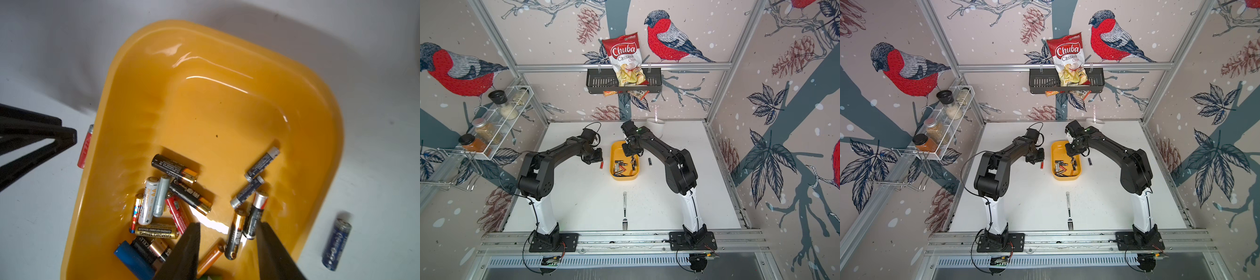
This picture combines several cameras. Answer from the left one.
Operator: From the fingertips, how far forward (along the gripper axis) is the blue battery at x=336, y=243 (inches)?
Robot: Approx. 1.5 in
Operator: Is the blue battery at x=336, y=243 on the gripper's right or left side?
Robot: Right
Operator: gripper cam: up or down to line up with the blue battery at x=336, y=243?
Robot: Down
